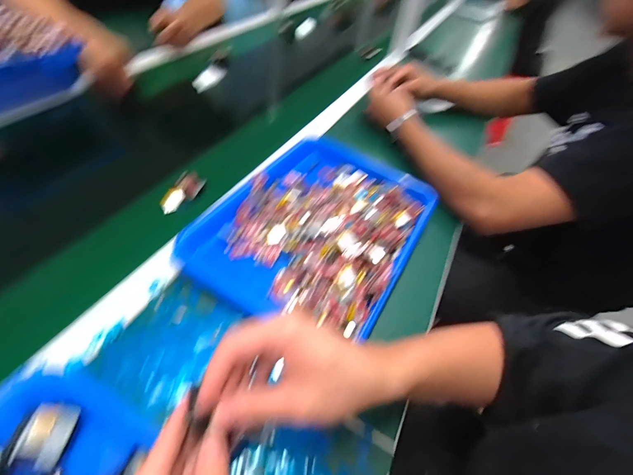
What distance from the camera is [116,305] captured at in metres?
0.350

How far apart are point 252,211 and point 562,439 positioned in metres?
0.389

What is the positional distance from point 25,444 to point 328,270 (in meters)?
0.303

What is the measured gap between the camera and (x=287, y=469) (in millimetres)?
278

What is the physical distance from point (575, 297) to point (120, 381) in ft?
2.709

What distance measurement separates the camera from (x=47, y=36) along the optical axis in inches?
19.86

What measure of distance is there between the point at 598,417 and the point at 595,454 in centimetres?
2.5

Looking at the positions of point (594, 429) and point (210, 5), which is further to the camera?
point (210, 5)

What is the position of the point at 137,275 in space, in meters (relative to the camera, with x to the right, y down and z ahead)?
(-0.213, 0.045, 0.375)

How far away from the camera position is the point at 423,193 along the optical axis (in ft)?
1.654

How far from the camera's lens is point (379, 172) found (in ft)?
1.739

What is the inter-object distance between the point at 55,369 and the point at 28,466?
0.250ft

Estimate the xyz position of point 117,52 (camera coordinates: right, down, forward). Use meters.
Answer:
(-0.373, -0.346, 0.591)

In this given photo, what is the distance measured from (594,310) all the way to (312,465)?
27.80 inches

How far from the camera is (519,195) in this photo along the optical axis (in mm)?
438

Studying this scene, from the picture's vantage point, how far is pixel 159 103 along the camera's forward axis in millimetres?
1078

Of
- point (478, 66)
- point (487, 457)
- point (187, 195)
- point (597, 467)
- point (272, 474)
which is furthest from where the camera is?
point (478, 66)

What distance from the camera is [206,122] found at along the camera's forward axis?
1.157 m

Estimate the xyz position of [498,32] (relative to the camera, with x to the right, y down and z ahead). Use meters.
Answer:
(0.987, -1.114, 1.716)

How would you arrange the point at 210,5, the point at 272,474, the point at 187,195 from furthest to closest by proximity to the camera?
the point at 210,5 > the point at 187,195 > the point at 272,474

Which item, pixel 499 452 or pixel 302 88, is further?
pixel 302 88

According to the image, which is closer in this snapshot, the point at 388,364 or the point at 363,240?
the point at 388,364

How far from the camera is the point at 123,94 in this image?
2.005 ft
